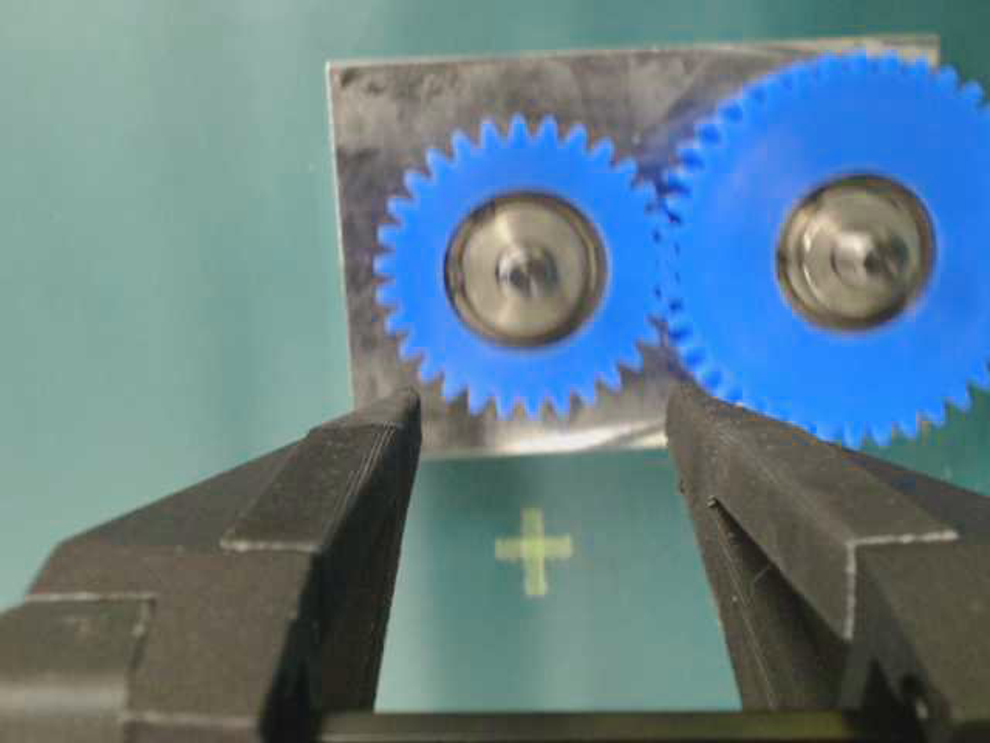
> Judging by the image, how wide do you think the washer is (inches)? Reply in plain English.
That'd be about 1.4 inches.
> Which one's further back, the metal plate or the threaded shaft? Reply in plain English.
The metal plate, I'd say.
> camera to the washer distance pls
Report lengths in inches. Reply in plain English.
The depth is 8.4 inches.
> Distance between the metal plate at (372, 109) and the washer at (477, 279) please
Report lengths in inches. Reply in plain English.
Roughly 2.4 inches.
